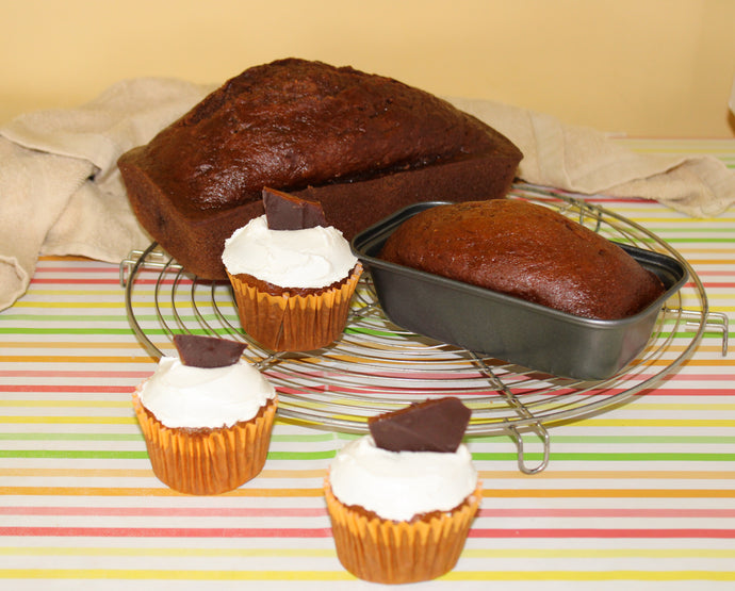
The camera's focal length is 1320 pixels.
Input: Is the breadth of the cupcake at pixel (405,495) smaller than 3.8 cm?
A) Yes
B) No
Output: B
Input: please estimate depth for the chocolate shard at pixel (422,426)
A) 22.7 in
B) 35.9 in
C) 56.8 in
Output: A
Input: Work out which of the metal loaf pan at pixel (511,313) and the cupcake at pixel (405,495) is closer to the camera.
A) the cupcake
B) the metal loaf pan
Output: A
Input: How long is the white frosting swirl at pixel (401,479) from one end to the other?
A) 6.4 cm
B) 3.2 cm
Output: A
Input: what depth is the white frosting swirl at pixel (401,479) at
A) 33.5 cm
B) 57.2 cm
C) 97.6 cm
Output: B
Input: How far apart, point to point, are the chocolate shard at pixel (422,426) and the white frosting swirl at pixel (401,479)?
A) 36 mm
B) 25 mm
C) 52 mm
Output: B
